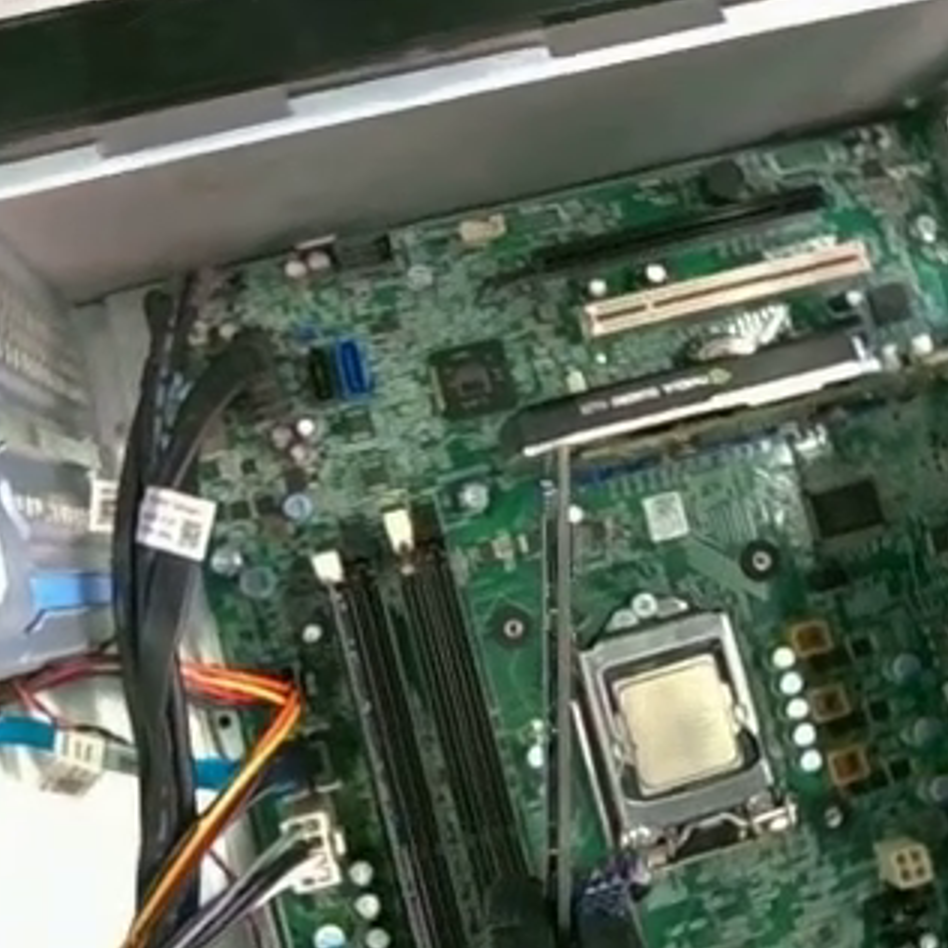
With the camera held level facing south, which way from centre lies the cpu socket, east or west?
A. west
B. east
A.
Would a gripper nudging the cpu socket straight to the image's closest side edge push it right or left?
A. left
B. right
B.
